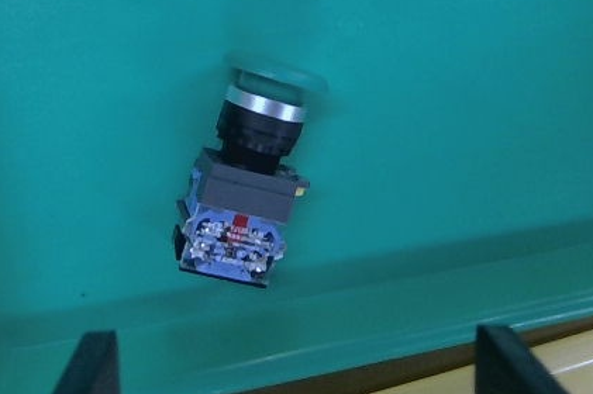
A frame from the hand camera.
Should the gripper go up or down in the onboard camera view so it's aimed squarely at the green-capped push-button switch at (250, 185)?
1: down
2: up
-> 2
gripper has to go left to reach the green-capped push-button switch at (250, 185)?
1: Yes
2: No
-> 1
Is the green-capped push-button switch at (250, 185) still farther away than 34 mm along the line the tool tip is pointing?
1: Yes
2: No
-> 1
